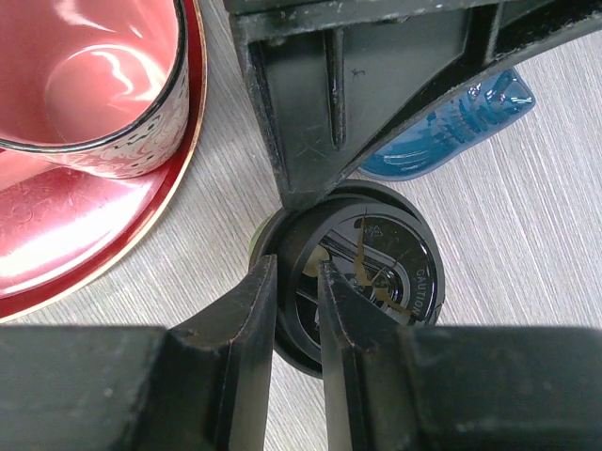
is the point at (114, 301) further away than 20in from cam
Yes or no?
no
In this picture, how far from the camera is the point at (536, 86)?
Looks like 31.5cm.
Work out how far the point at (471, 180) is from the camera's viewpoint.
About 30.3cm from the camera.
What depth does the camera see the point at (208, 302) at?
The point at (208, 302) sits about 25.2cm away.
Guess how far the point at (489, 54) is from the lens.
9.1cm or so.
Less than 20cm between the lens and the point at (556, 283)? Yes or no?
no
